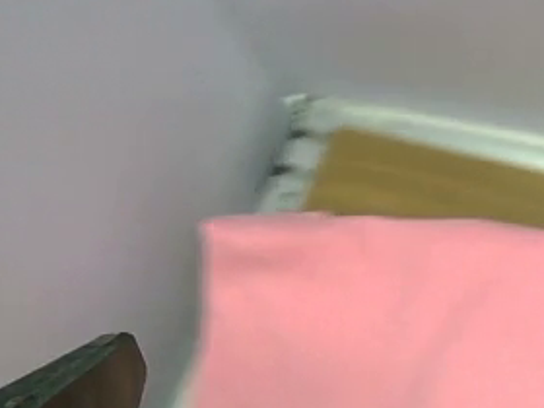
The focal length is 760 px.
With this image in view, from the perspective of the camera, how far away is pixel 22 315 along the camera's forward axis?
1.311 ft

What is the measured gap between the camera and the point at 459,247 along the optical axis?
15.65 inches

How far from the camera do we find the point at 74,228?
1.362 feet

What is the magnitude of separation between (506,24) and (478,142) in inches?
4.18

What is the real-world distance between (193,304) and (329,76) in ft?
0.579

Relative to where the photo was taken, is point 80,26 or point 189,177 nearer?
point 80,26

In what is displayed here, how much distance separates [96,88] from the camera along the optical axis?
1.331 ft

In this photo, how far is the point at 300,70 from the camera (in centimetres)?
52.3

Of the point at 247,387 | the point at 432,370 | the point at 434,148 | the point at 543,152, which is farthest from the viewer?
the point at 434,148

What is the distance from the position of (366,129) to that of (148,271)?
0.559 feet

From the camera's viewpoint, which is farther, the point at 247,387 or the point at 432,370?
the point at 247,387

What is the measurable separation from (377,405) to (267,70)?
9.52 inches

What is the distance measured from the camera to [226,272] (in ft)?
1.450

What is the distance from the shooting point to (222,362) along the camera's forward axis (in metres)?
0.433

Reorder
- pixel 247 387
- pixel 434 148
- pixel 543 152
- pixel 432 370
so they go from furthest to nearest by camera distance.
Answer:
pixel 434 148
pixel 543 152
pixel 247 387
pixel 432 370

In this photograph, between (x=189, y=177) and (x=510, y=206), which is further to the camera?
(x=189, y=177)

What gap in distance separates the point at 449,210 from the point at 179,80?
0.580 ft

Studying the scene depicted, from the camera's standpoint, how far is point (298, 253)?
0.430m

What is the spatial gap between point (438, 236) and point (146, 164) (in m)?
0.170

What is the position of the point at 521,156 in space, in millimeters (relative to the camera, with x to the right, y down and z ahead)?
(153, -29, 455)

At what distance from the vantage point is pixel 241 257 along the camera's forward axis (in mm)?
440

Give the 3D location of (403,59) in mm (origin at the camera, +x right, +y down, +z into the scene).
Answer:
(79, -86, 458)

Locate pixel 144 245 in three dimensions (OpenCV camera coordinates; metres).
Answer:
(-0.073, 0.025, 0.460)
